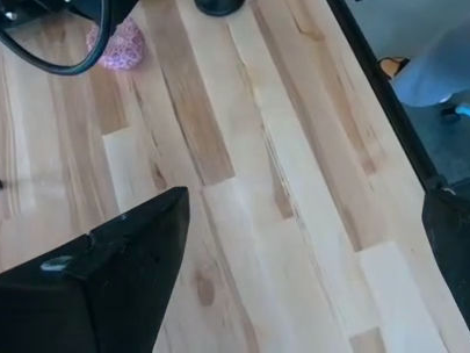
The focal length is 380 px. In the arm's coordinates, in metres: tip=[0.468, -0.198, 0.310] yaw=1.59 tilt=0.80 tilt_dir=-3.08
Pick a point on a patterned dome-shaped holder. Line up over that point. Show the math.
Patterned dome-shaped holder: at (123, 56)
Going straight down, the gripper lands at: (298, 296)
Error right in the picture ~ -0.203 m
Error up in the picture ~ 0.264 m
Picture right, in the arm's axes = (cos(yaw), sin(yaw)) = (cos(1.59), sin(1.59)) = (-0.019, 1.000)
Picture up, in the arm's axes = (-sin(yaw), cos(yaw)) = (-1.000, -0.019)
Move = error right * picture right + error up * picture up = -0.203 * (-0.019, 1.000) + 0.264 * (-1.000, -0.019) = (-0.260, -0.208) m
Goal = tip + move = (0.468, -0.198) + (-0.260, -0.208) = (0.208, -0.406) m
Length of the move = sqrt((-0.260)**2 + (-0.208)**2) = 0.333 m
Lined up already (within 0.02 m)? 0.333 >= 0.02, so no
